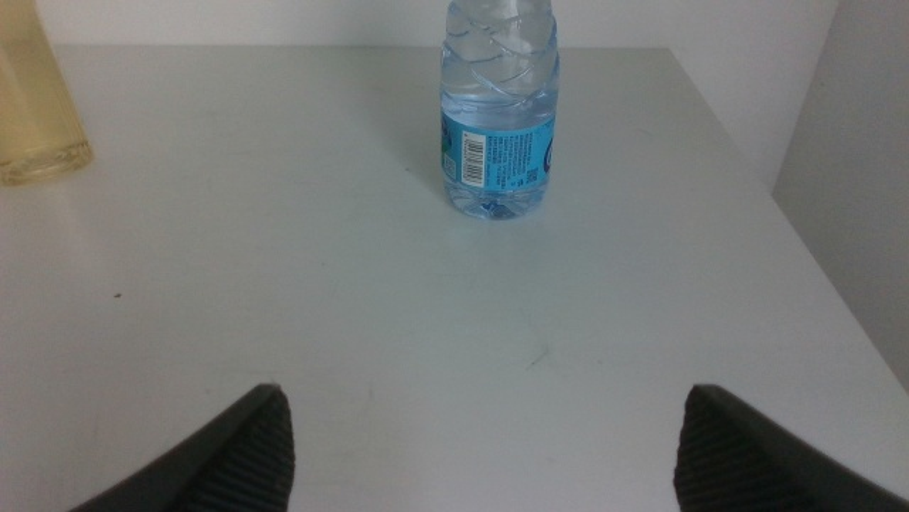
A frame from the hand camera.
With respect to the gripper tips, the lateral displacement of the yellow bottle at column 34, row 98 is 266mm left.
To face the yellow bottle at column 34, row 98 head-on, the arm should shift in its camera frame up.
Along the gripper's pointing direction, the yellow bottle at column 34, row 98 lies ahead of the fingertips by 304mm.
